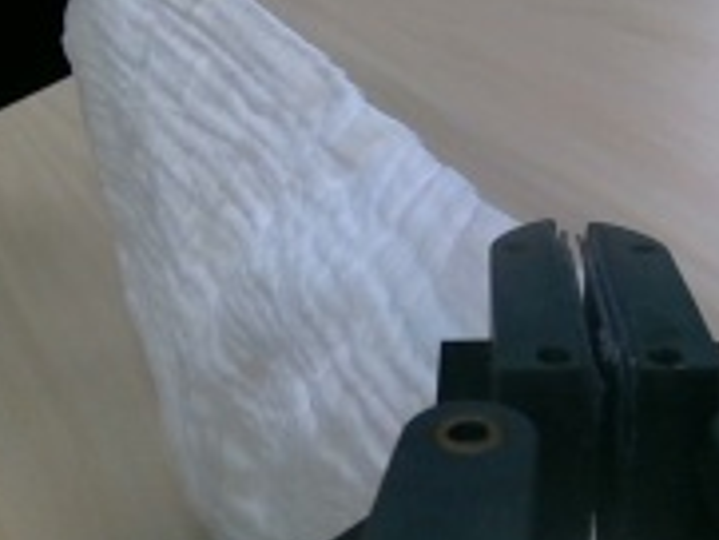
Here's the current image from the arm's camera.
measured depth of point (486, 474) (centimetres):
6.6
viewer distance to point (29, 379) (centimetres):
39.8
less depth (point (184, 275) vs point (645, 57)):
point (184, 275)
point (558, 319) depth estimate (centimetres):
8.6
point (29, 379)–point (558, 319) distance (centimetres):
35.3
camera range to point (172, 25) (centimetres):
26.2
